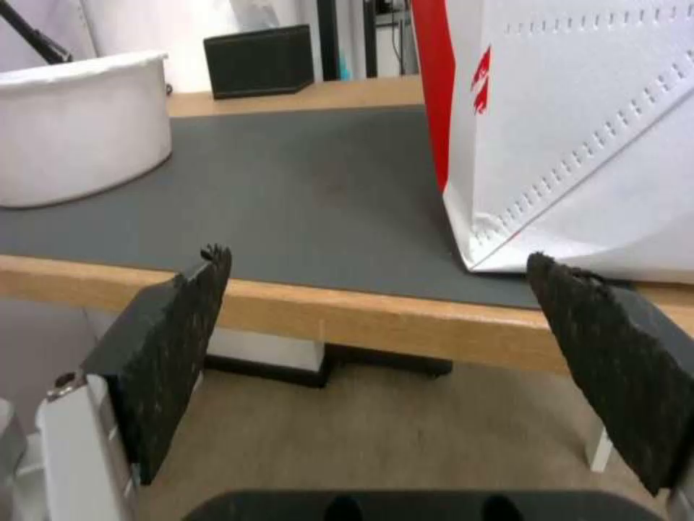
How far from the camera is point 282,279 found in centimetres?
23.8

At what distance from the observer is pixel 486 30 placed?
18.3 centimetres

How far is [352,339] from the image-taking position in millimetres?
231

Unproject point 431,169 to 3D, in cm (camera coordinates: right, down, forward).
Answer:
(8.3, -6.5, 34.5)

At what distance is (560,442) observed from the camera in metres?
0.98

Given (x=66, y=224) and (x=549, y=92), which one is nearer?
(x=549, y=92)

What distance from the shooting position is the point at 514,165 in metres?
0.20

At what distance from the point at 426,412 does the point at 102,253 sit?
0.99m

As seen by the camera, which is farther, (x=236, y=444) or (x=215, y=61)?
(x=236, y=444)

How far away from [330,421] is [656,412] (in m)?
1.10

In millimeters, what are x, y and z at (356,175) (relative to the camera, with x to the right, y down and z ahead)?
(9, -61, 348)

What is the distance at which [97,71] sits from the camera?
0.33 m

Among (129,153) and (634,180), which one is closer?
(634,180)

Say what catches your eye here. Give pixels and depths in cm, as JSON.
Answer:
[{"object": "takeout bag", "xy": [578, 130], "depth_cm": 18.1}, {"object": "white round bowl", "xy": [76, 123], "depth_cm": 33.9}, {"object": "black tissue box", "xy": [259, 59], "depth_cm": 73.5}]

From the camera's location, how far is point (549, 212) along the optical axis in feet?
0.65

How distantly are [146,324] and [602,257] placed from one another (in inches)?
8.74

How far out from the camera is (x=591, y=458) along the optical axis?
3.027ft

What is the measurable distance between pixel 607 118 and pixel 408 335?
0.14m
